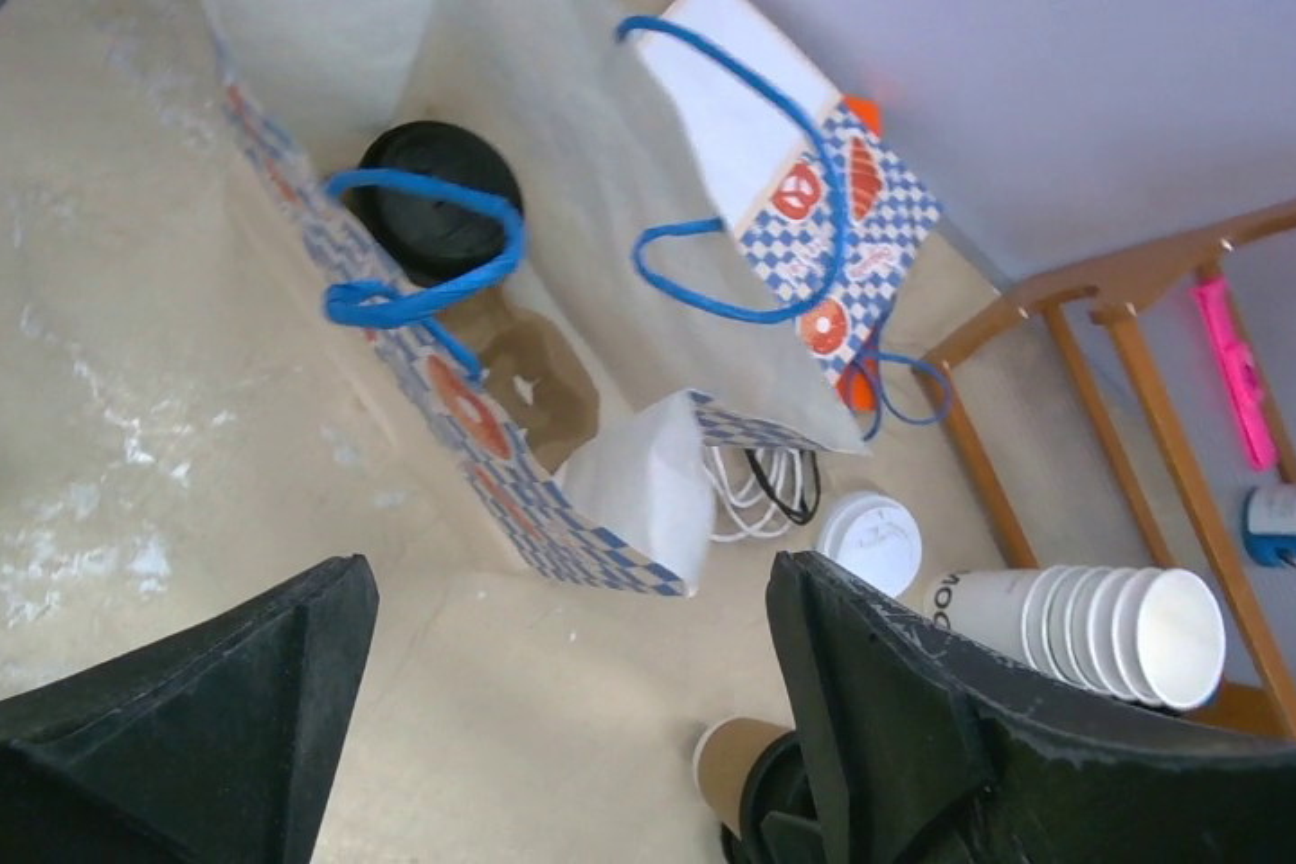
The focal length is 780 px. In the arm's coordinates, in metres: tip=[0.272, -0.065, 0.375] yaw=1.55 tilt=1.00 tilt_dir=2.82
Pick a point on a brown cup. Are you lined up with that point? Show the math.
Brown cup: pixel (735, 742)
Going straight down, the gripper lands at: (353, 533)
Gap right in the picture ≈ 0.225 m
Gap up in the picture ≈ -0.129 m
Picture right, in the arm's axes = (cos(yaw), sin(yaw)) = (cos(1.55), sin(1.55)) = (0.021, 1.000)
Picture up, in the arm's axes = (-sin(yaw), cos(yaw)) = (-1.000, 0.021)
Move = gap right × picture right + gap up × picture up = 0.225 × (0.021, 1.000) + (-0.129) × (-1.000, 0.021) = (0.134, 0.222) m
Target = tip + move = (0.272, -0.065) + (0.134, 0.222) = (0.406, 0.157) m
Distance to move = √(0.134² + 0.222²) = 0.259 m
Lined up (within 0.02 m)? 0.259 ≥ 0.02, so no
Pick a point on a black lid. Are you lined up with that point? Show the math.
Black lid: pixel (438, 238)
Going straight down, the gripper lands at: (353, 533)
Gap right in the picture ≈ 0.021 m
Gap up in the picture ≈ 0.151 m
Picture right, in the arm's axes = (cos(yaw), sin(yaw)) = (cos(1.55), sin(1.55)) = (0.021, 1.000)
Picture up, in the arm's axes = (-sin(yaw), cos(yaw)) = (-1.000, 0.021)
Move = gap right × picture right + gap up × picture up = 0.021 × (0.021, 1.000) + 0.151 × (-1.000, 0.021) = (-0.151, 0.024) m
Target = tip + move = (0.272, -0.065) + (-0.151, 0.024) = (0.121, -0.041) m
Distance to move = √((-0.151)² + 0.024²) = 0.153 m
Lined up (within 0.02 m)? 0.153 ≥ 0.02, so no
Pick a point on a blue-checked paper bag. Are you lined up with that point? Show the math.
Blue-checked paper bag: pixel (495, 90)
Going straight down, the gripper lands at: (353, 533)
Gap right in the picture ≈ 0.042 m
Gap up in the picture ≈ 0.223 m
Picture right, in the arm's axes = (cos(yaw), sin(yaw)) = (cos(1.55), sin(1.55)) = (0.021, 1.000)
Picture up, in the arm's axes = (-sin(yaw), cos(yaw)) = (-1.000, 0.021)
Move = gap right × picture right + gap up × picture up = 0.042 × (0.021, 1.000) + 0.223 × (-1.000, 0.021) = (-0.222, 0.047) m
Target = tip + move = (0.272, -0.065) + (-0.222, 0.047) = (0.050, -0.018) m
Distance to move = √((-0.222)² + 0.047²) = 0.227 m
Lined up (within 0.02 m)? 0.227 ≥ 0.02, so no
